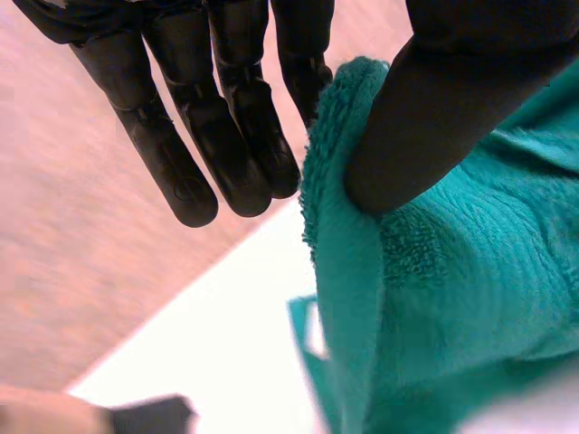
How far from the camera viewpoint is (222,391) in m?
0.334

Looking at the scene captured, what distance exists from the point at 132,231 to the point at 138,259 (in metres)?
0.050

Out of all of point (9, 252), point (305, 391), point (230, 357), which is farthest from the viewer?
point (9, 252)

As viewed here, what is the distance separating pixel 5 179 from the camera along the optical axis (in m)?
0.502

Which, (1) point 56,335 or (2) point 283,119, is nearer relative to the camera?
(1) point 56,335

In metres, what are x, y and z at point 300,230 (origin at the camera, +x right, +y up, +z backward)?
(0.016, -0.016, -0.555)

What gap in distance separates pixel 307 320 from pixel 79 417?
0.179 meters

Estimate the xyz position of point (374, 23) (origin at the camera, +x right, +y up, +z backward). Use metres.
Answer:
(0.184, 0.433, -0.777)

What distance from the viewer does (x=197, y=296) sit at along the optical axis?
0.574 m

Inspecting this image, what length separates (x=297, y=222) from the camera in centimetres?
59.1

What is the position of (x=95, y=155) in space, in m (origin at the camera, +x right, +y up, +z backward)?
(-0.305, 0.102, -0.552)

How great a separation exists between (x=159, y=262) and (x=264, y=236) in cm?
18.5

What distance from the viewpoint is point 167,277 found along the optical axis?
24.27 inches

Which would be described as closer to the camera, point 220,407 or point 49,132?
point 220,407

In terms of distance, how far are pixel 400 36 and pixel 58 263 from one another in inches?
32.58

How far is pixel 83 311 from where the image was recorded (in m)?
0.560

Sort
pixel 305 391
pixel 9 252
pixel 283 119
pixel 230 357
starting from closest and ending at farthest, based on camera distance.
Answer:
pixel 305 391 < pixel 230 357 < pixel 9 252 < pixel 283 119

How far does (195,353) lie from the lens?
1.386ft

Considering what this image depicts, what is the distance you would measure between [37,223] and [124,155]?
0.527 feet

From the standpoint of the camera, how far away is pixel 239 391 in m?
0.322

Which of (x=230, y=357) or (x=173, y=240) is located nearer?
(x=230, y=357)

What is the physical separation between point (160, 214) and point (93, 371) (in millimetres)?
270

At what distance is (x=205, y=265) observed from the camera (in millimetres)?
647
